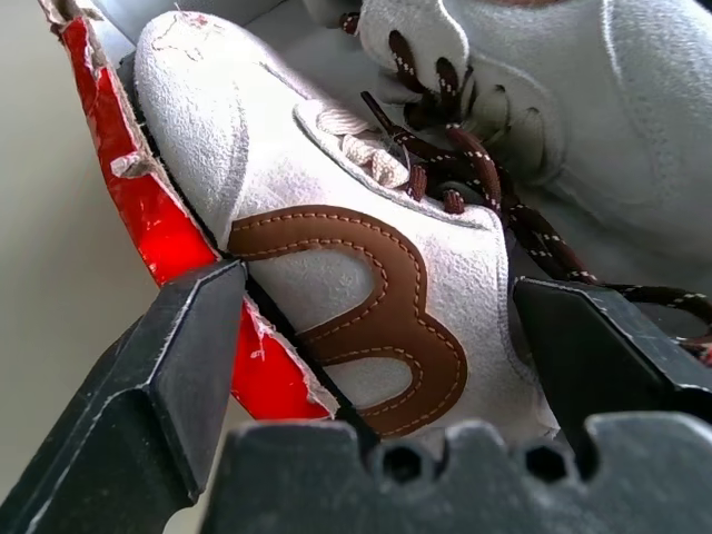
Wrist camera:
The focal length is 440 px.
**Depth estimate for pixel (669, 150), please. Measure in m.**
Around 0.089 meters

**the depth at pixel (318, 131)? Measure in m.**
Around 0.105 meters

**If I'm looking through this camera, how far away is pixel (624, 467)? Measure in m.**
Around 0.050 meters

